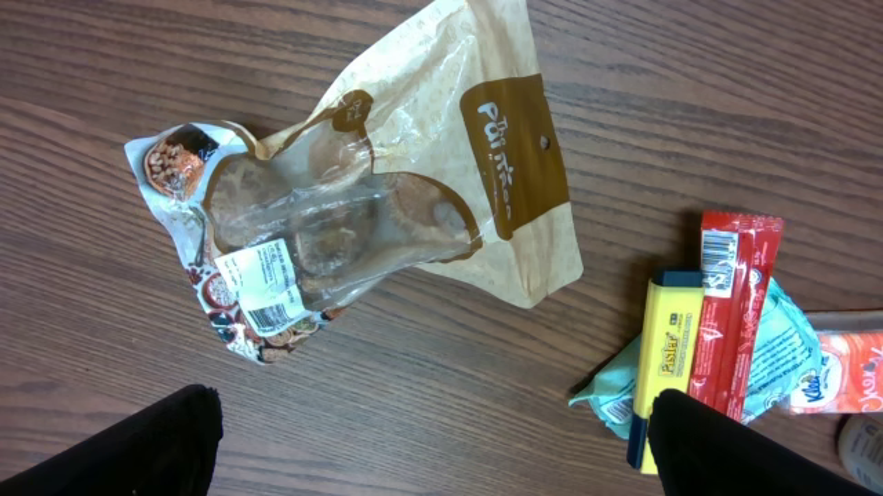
Exercise: find the lateral displacement from the fingertips to the yellow box @ (673, 361). Tell me briefly. The side-to-side move that centers the gripper on the yellow box @ (673, 361) is 4.7 inches right.
Depth reading at the yellow box @ (673, 361)? Tell me briefly. The depth of the yellow box @ (673, 361) is 8.9 inches.
Determine whether the red packet @ (730, 317) is within 4 inches of the end-effector fingertips. nope
Relative to where the hand is now, is the teal pack @ (780, 361) left or right? Tell me briefly. Measured against the claw, the teal pack @ (780, 361) lies right.
how far ahead along the gripper direction is the teal pack @ (780, 361)
Tell me briefly. The axial distance from the jaws to the teal pack @ (780, 361) is 4.4 inches.
